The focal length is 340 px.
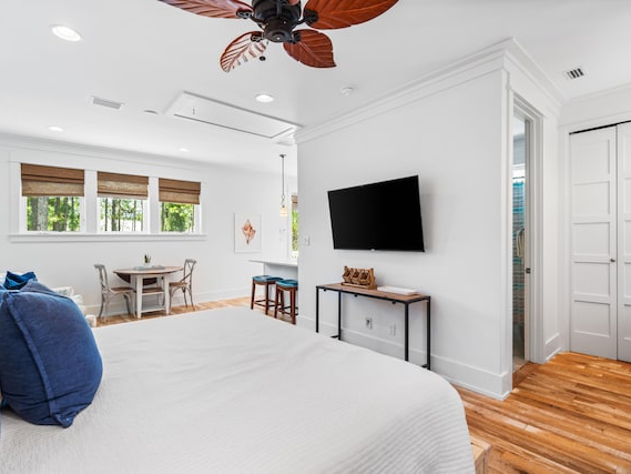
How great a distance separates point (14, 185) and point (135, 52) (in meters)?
3.58

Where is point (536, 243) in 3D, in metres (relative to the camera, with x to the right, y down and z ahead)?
(2.13, 0.06, 3.29)

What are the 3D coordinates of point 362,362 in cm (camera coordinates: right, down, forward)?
(20, 55, 148)

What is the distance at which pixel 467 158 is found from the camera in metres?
2.78

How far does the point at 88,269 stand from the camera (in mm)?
5258

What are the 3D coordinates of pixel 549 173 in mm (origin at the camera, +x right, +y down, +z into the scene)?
(2356, -638, 3429)

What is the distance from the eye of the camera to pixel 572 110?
11.6 ft

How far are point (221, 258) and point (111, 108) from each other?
360 centimetres

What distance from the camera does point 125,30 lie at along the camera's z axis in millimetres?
2282

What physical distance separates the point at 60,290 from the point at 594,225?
5845mm

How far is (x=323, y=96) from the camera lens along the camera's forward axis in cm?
335

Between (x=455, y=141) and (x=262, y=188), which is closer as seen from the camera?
(x=455, y=141)

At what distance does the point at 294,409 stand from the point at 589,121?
4.10 meters

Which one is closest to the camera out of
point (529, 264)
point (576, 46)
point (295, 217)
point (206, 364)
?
point (206, 364)

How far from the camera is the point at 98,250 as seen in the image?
5.36 m

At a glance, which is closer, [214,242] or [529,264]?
[529,264]

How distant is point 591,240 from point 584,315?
787 mm

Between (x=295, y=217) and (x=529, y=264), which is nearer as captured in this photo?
(x=529, y=264)

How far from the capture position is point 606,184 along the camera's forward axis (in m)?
3.40

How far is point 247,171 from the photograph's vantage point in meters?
7.07

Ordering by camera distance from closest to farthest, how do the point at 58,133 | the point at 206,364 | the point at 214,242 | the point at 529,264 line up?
1. the point at 206,364
2. the point at 529,264
3. the point at 58,133
4. the point at 214,242

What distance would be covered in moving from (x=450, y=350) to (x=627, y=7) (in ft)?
8.60

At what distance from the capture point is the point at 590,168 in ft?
11.5
